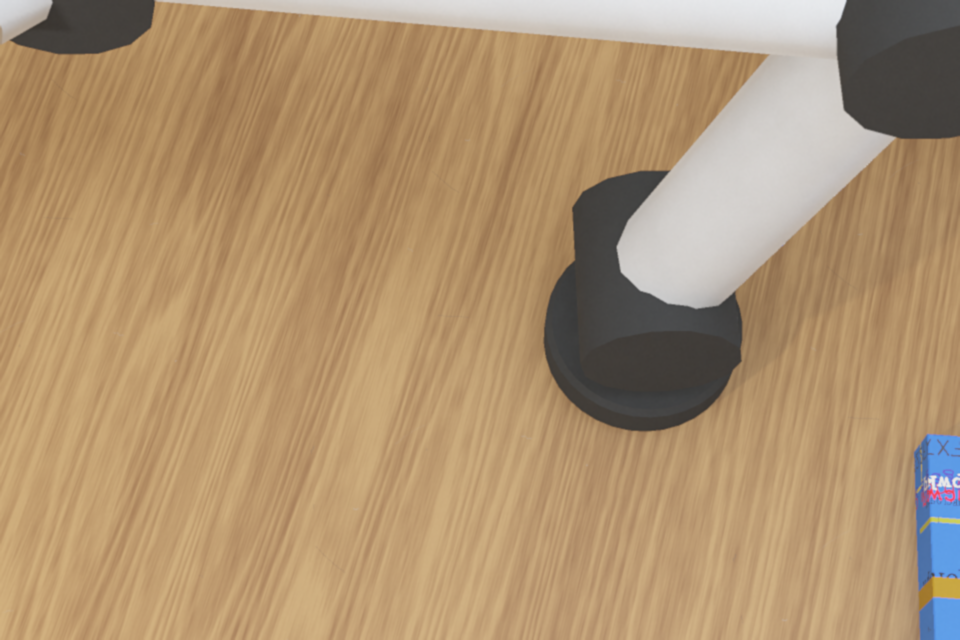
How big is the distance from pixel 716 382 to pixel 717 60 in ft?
0.89

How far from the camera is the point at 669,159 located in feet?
4.15

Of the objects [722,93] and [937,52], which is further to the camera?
[722,93]

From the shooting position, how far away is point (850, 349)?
120.9cm

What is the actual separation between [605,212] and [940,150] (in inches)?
12.30

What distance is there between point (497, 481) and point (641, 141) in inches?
10.87

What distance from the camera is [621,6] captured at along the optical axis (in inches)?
33.33

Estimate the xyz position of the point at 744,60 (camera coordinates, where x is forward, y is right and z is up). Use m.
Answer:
(1.299, 0.193, 0.190)

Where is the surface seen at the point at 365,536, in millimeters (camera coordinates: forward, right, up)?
(1148, -74, -140)

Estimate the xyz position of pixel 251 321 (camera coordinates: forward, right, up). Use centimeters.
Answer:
(120.7, -15.5, -0.1)

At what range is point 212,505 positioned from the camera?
115.5 centimetres

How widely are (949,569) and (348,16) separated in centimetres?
51.4

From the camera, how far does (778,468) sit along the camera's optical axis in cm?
117.3

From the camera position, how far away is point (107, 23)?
98.0 cm

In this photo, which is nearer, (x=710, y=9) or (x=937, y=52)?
(x=937, y=52)

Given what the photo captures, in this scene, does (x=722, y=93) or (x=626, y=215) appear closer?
(x=626, y=215)

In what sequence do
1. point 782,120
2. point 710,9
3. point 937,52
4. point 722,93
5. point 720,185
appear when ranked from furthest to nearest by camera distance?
point 722,93 > point 720,185 > point 782,120 > point 710,9 > point 937,52

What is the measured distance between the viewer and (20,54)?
1.29 metres

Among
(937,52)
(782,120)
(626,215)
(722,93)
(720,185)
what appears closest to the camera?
(937,52)

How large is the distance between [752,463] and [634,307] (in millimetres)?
175

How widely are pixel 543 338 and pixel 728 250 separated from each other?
239mm

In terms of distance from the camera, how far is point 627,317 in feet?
3.48

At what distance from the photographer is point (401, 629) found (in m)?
1.12
